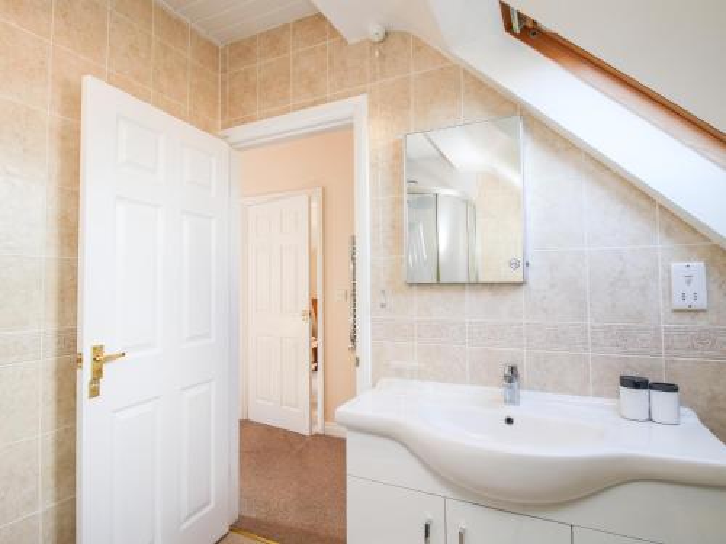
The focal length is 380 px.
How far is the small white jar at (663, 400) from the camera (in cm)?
101.8
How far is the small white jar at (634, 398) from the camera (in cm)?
106.1
